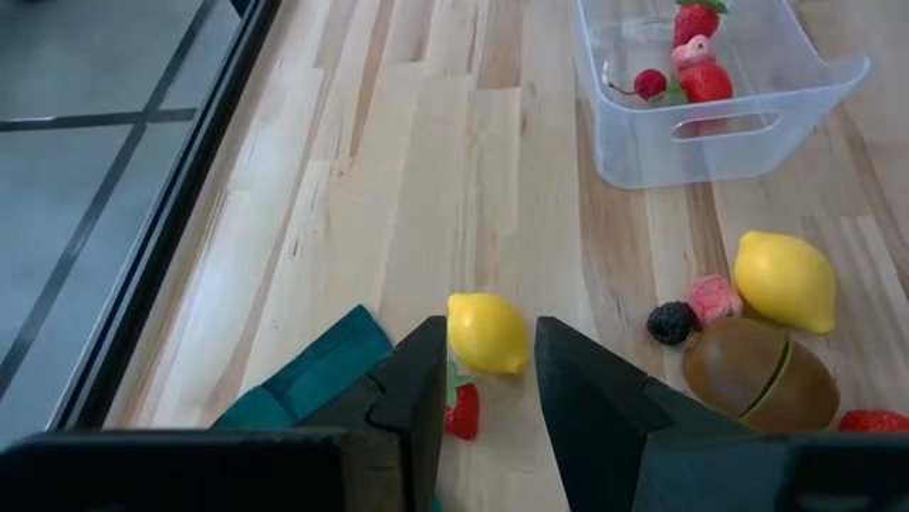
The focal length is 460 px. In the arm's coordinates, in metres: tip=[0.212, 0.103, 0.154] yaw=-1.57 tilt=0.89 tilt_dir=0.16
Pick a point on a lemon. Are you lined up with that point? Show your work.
Lemon: pixel (487, 329)
Where the gripper would land if lowered straight down: (539, 447)
Offset right in the picture ≈ -0.022 m
Offset up in the picture ≈ 0.059 m
Picture right, in the arm's axes = (cos(yaw), sin(yaw)) = (cos(-1.57), sin(-1.57)) = (0.001, -1.000)
Picture up, in the arm's axes = (-sin(yaw), cos(yaw)) = (1.000, 0.001)
Move = offset right × picture right + offset up × picture up = -0.022 × (0.001, -1.000) + 0.059 × (1.000, 0.001) = (0.059, 0.022) m
Target = tip + move = (0.212, 0.103) + (0.059, 0.022) = (0.271, 0.125) m
Length of the move = √(0.059² + 0.022²) = 0.063 m
Lined up (within 0.02 m)? 0.063 ≥ 0.02, so no
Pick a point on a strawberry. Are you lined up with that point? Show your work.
Strawberry: pixel (705, 20)
Where the gripper would land if lowered straight down: (539, 447)
Offset right in the picture ≈ 0.154 m
Offset up in the picture ≈ 0.293 m
Picture right, in the arm's axes = (cos(yaw), sin(yaw)) = (cos(-1.57), sin(-1.57)) = (0.001, -1.000)
Picture up, in the arm's axes = (-sin(yaw), cos(yaw)) = (1.000, 0.001)
Move = offset right × picture right + offset up × picture up = 0.154 × (0.001, -1.000) + 0.293 × (1.000, 0.001) = (0.293, -0.154) m
Target = tip + move = (0.212, 0.103) + (0.293, -0.154) = (0.505, -0.051) m
Length of the move = √(0.293² + (-0.154)²) = 0.331 m
Lined up (within 0.02 m)? 0.331 ≥ 0.02, so no
